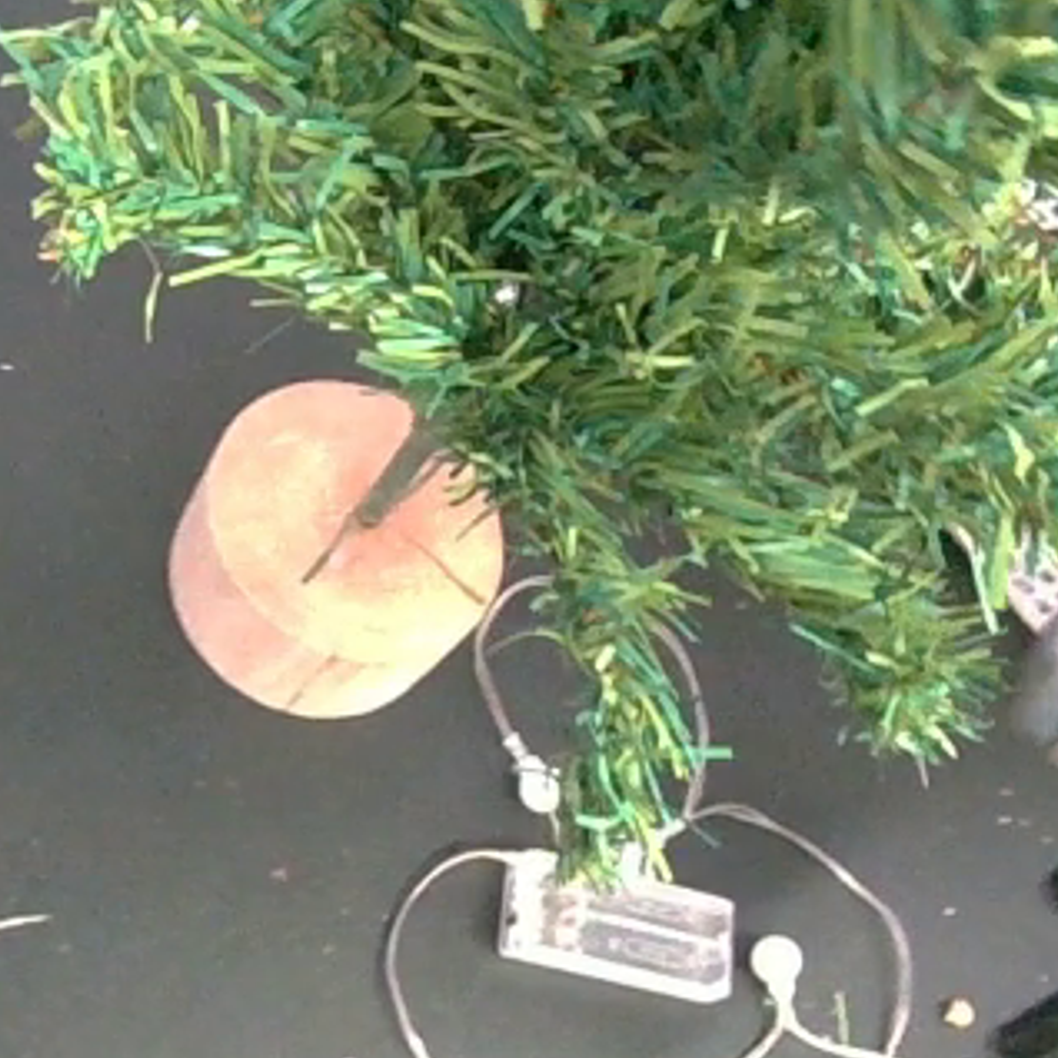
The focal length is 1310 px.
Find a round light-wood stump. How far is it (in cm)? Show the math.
Position in the image: (337, 640)
Edges: (220, 441), (428, 666)
Apparent span = sqrt((428 - 220)^2 + (666 - 441)^2) = 306 px
Physical span: about 9.0 cm
Depth = focal length * physical span / apparent span = 1310 * 9.0 / 306 = 38.5 cm
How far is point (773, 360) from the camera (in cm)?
22.0
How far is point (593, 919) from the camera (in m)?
0.414
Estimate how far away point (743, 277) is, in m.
0.208
